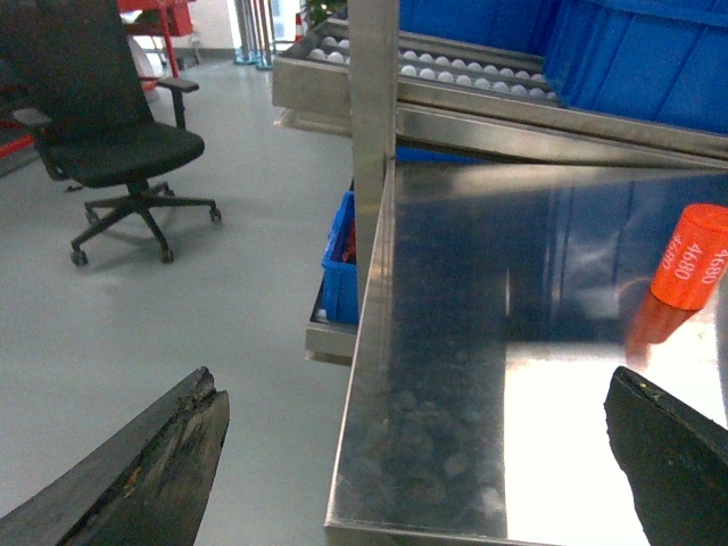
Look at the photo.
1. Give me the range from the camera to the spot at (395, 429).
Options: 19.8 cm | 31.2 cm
31.2 cm
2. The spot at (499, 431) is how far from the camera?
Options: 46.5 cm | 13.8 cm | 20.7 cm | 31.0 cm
31.0 cm
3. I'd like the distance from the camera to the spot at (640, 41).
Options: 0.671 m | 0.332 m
0.671 m
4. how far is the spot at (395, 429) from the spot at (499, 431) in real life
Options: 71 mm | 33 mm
71 mm
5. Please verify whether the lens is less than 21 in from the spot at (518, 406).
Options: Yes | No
Yes
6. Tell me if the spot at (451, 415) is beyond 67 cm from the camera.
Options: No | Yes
No
